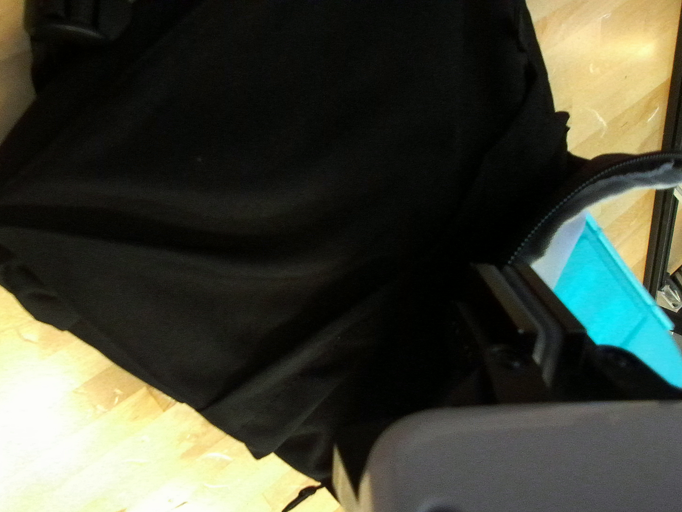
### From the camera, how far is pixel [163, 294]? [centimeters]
16.5

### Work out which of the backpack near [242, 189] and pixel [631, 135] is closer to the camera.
backpack near [242, 189]

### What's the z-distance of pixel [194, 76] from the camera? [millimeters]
174

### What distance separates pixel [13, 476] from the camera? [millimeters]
278

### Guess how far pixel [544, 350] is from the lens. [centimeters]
12.6

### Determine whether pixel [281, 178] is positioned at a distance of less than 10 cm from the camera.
no

